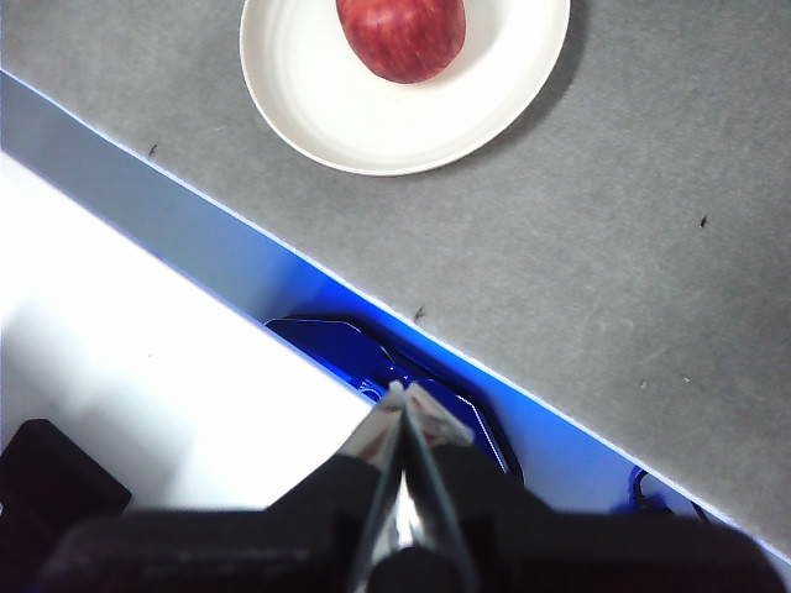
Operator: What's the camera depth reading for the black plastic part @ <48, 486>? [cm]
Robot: 34.8 centimeters
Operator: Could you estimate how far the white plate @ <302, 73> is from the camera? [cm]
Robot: 37.0 centimeters
